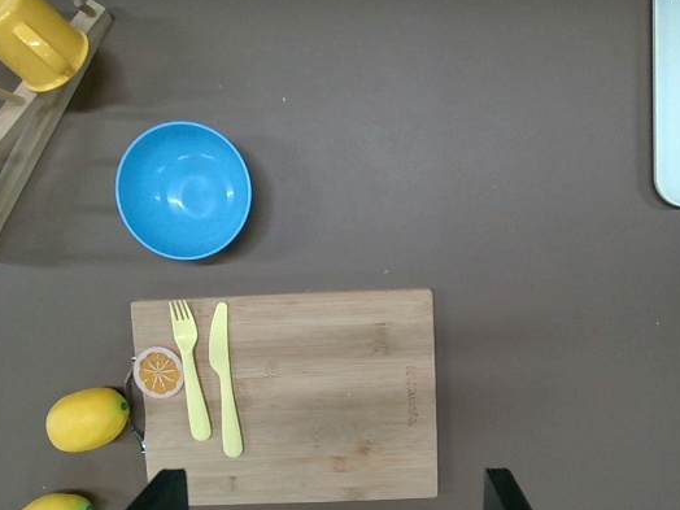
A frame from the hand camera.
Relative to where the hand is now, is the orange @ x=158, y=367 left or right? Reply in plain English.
Measured against the claw, the orange @ x=158, y=367 lies left.

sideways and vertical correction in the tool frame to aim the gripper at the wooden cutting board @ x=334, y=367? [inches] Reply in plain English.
The sideways and vertical offset from the gripper's axis to the wooden cutting board @ x=334, y=367 is 1.1 inches to the left and 2.3 inches down.

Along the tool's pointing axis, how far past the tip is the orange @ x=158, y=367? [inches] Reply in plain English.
In the gripper's forward direction, the gap from the tips to the orange @ x=158, y=367 measures 15.0 inches.

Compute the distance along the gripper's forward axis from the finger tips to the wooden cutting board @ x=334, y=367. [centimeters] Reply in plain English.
Ignoring sideways offset, the wooden cutting board @ x=334, y=367 is ahead of the fingertips along the gripper's pointing direction by 38.4 centimeters.

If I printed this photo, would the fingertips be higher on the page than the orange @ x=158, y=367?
No.

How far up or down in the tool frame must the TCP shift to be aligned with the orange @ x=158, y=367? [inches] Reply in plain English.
The up/down offset of the orange @ x=158, y=367 from the tool axis, in the gripper's frame, is 2.3 inches down.

